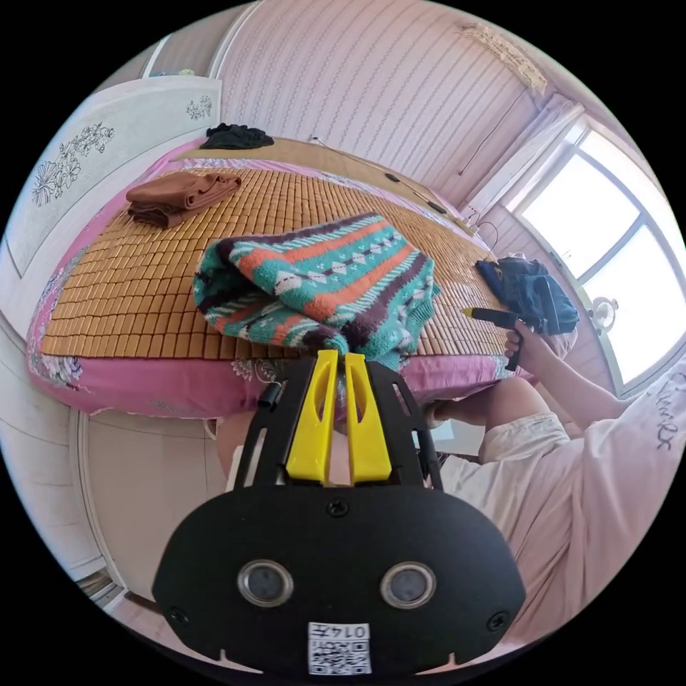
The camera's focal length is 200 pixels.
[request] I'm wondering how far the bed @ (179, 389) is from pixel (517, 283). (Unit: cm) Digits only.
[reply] 114.0
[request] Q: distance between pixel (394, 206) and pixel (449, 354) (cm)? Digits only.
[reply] 71.8
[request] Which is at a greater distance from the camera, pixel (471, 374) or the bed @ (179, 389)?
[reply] pixel (471, 374)
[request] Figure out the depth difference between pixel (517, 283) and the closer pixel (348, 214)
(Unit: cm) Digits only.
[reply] 12.1
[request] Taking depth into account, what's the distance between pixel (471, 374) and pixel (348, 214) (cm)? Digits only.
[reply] 58.6
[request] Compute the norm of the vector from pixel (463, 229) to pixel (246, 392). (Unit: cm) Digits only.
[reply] 154.0
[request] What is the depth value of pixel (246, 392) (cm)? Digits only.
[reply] 25.8
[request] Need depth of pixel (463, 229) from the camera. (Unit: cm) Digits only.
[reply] 110.3
